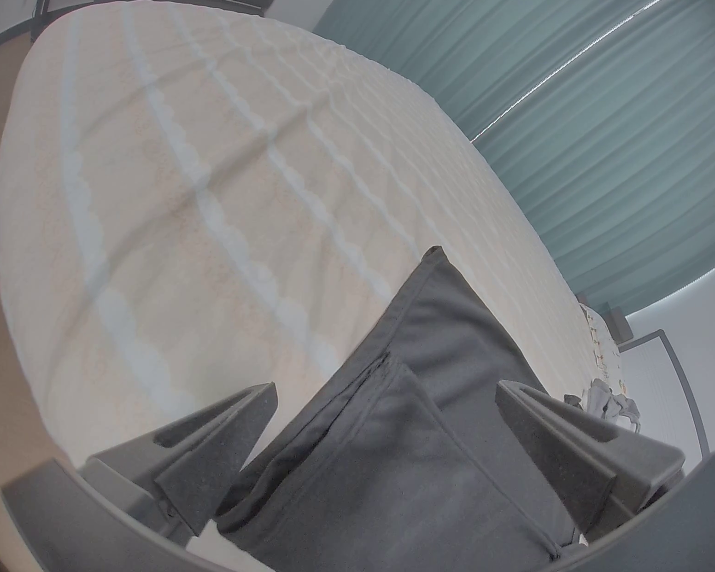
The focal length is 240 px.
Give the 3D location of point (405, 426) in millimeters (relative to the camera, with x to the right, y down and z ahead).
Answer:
(30, 95, 147)

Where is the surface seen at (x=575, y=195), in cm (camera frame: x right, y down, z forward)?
(130.4, -53.8, 102.7)

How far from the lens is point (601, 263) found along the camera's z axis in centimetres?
111.1

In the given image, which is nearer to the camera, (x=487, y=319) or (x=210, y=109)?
(x=210, y=109)

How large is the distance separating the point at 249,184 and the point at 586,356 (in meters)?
1.077

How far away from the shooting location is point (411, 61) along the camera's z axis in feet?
3.740

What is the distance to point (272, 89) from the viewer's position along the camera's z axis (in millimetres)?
223

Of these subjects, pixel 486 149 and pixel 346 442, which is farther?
pixel 486 149

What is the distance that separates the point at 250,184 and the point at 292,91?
0.622 feet

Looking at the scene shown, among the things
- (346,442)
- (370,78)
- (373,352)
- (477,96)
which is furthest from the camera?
(477,96)

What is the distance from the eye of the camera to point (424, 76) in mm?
1153

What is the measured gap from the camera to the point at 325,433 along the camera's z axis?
0.400ft

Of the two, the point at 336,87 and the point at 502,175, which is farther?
the point at 502,175

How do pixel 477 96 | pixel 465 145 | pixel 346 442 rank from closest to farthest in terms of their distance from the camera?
pixel 346 442
pixel 465 145
pixel 477 96

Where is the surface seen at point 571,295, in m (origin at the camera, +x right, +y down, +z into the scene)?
(1.085, 0.068, 0.941)

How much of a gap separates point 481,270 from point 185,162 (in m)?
0.366

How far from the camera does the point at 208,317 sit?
0.115 metres

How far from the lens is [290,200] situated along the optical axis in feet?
0.581

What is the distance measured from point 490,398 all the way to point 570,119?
1.603 metres

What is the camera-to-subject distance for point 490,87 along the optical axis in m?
0.987

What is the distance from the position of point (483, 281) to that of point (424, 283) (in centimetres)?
15.4

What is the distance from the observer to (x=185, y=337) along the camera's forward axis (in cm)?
10.4

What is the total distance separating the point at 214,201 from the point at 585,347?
115.7cm
